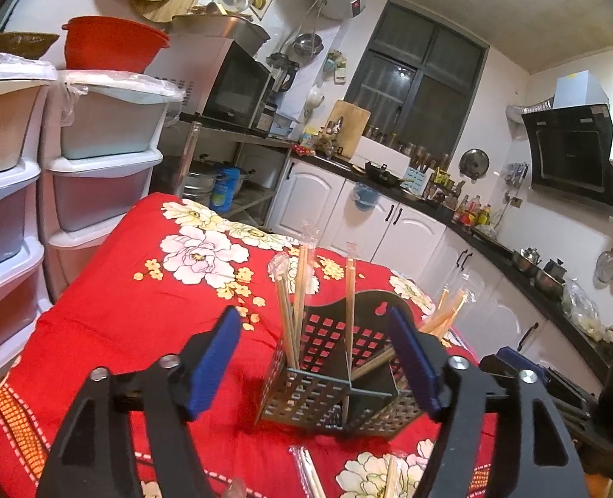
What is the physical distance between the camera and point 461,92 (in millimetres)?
1863

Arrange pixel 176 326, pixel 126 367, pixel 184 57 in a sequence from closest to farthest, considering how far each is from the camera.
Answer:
pixel 126 367 < pixel 176 326 < pixel 184 57

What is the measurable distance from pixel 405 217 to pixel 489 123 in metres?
1.427

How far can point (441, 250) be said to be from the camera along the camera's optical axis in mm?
1694

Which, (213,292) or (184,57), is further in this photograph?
(184,57)

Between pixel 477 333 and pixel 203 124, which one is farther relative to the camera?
pixel 477 333

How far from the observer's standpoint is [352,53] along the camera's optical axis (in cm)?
185.0

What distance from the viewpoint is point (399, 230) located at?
1785mm

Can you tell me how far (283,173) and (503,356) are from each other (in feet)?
5.795

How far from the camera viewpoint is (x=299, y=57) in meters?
1.630

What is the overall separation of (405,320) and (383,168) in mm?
2179

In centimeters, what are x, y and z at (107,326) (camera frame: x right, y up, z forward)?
(-24.3, -9.4, 24.1)

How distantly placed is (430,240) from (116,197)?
186.0 centimetres

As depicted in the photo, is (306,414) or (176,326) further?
(176,326)

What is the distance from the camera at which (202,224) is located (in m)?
0.530

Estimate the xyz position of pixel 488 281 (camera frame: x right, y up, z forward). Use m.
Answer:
(0.893, -0.163, 1.057)

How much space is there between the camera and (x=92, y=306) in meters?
0.250

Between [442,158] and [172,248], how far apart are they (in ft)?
7.828

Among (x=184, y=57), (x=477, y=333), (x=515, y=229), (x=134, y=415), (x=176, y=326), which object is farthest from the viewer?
(x=515, y=229)

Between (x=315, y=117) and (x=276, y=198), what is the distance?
87.1 cm

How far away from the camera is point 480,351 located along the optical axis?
90.5 centimetres

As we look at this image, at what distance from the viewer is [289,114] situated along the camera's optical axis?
185.8 cm

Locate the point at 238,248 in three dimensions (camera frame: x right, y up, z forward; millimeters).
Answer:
(-132, 2, 502)
